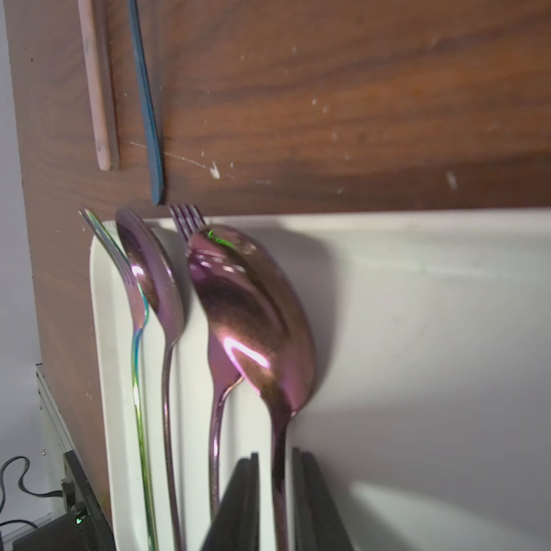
How far past the fingertips, in the pointing direction, is the spoon at (253, 315) (centimeters)?
Close to 0.8 centimeters.

The tray at (496, 346): lateral and vertical shift needed to align the TCP (centimeters)?
Shift 4.0 centimeters right and 5.3 centimeters up.

how much do i slide the jaws over and up or down so they're lined up on the spoon at (253, 315)
In centimeters, please.
Adjust 0.3 centimeters left and 4.4 centimeters up.

